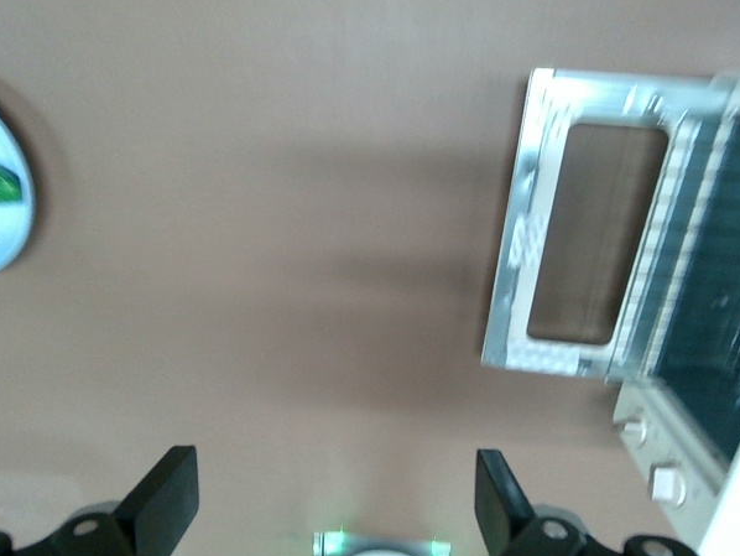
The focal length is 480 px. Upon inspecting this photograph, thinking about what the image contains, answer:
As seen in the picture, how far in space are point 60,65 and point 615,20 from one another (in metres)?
0.52

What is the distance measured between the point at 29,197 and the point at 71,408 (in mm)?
285

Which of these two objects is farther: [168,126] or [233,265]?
[233,265]

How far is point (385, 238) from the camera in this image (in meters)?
0.51

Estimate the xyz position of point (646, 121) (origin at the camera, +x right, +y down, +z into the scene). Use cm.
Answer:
(23.9, -13.5, 40.8)

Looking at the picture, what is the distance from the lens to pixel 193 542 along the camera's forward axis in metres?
0.70

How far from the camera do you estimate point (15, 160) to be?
1.631 ft

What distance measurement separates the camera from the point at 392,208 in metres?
0.50

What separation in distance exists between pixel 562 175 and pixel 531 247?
0.262 ft

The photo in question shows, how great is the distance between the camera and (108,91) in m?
0.47

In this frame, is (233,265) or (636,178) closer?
(636,178)

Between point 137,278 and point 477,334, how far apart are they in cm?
39.4

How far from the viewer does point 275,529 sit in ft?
2.23

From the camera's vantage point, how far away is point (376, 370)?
568 millimetres

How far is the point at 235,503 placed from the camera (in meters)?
0.67

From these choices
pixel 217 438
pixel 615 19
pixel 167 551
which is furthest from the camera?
pixel 217 438

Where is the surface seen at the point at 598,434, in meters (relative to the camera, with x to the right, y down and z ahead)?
(0.281, 0.192, 0.577)

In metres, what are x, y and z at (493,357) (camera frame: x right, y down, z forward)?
(0.135, 0.087, 0.520)

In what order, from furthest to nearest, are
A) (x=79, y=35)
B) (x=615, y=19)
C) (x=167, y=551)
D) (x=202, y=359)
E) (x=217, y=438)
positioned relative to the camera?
1. (x=217, y=438)
2. (x=202, y=359)
3. (x=79, y=35)
4. (x=615, y=19)
5. (x=167, y=551)

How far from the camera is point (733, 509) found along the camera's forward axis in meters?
0.35

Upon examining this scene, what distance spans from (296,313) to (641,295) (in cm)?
36.4

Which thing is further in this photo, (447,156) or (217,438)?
(217,438)

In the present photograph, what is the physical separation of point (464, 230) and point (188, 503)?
1.349ft
